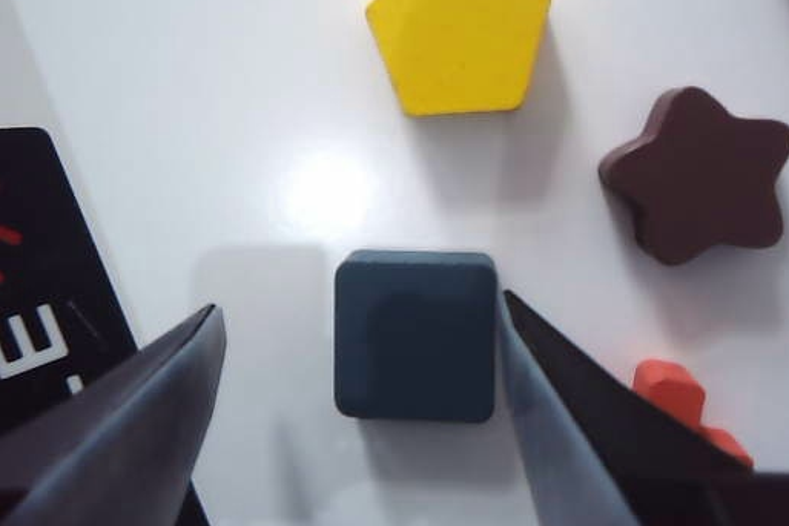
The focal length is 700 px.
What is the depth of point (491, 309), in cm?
13.7
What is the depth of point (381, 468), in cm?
16.0
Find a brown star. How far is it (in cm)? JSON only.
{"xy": [699, 174], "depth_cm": 13.1}
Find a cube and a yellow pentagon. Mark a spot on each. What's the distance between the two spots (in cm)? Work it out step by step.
Cube: at (418, 336), depth ≈ 13.9 cm
Yellow pentagon: at (456, 26), depth ≈ 13.3 cm
Gap in the image plane ≈ 6.1 cm
Depth gap = 13.9 - 13.3 = 0.6 cm
Total distance = sqrt(gap in the image plane^2 + depth gap^2) = sqrt(6.1^2 + 0.6^2) = 6.1 cm
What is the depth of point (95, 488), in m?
0.092
